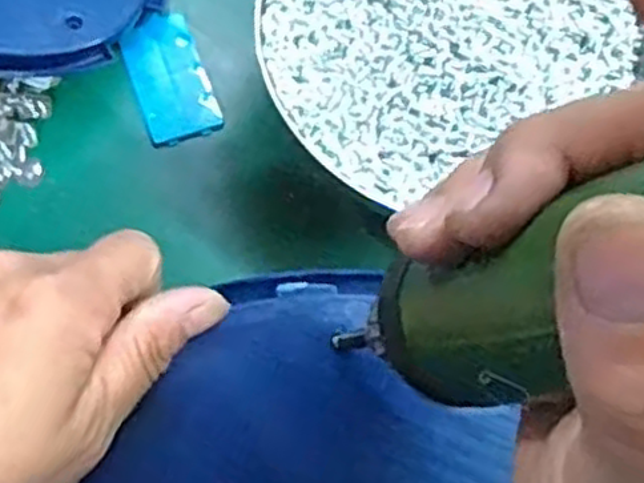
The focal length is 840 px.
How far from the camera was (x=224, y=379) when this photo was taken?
0.934 ft

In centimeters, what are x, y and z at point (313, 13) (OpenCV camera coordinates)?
(-0.3, -8.9, 32.5)

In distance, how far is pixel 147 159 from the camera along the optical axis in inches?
14.30

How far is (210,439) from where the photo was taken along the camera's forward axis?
0.283 metres

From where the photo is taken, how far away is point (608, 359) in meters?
0.129

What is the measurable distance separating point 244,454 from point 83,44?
0.176m

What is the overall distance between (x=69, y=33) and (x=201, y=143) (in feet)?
0.247

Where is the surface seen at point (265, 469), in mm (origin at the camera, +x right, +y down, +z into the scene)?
(-19, 72, 284)

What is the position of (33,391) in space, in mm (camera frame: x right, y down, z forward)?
(-78, 41, 226)

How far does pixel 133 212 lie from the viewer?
36.1 centimetres

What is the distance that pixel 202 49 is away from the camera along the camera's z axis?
38.4 cm

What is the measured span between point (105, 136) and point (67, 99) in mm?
25

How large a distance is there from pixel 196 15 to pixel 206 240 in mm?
110

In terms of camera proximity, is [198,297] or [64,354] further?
[198,297]

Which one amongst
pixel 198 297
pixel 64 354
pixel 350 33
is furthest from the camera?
pixel 350 33

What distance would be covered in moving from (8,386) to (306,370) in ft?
0.329

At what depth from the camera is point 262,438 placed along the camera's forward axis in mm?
285

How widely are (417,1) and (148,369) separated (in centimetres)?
17.3

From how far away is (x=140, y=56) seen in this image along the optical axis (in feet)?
1.206

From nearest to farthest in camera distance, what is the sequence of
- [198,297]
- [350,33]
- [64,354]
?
[64,354] < [198,297] < [350,33]

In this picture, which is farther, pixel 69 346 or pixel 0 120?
pixel 0 120

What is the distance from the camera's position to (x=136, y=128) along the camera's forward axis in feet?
1.190

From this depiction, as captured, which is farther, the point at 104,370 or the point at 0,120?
the point at 0,120
